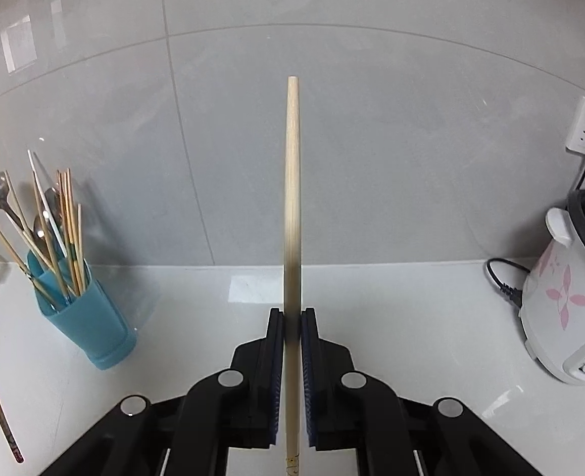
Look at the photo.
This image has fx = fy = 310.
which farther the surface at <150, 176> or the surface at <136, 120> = the surface at <150, 176>
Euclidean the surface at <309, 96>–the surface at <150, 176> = 8.6 inches
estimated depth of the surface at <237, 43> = 10.1 inches
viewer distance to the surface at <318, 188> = 14.9 inches
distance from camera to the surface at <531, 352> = 13.3 inches
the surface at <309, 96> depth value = 11.7 inches
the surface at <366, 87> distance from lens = 11.4 inches
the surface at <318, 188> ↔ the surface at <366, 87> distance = 5.4 inches
